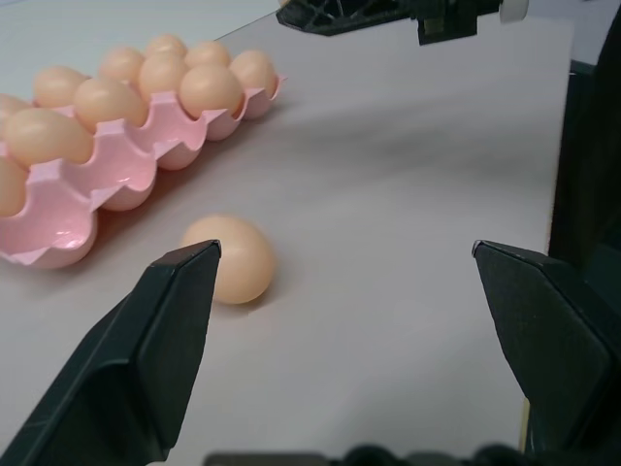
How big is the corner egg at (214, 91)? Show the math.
Physical span ≈ 4.3 cm
Edges: (179, 91), (243, 91)
Span in the image = 243 − 179 = 64 px
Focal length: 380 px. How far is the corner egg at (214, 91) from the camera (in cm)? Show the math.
Distance from the camera = focal length × physical span / span in the image = 380 × 4.3 / 64 = 25.5 cm
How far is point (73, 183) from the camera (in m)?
0.21
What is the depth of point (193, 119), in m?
0.26
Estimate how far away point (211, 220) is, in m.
0.18
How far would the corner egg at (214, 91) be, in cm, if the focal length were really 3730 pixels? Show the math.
Distance from the camera = focal length × physical span / span in the image = 3730 × 4.3 / 64 = 250.6 cm
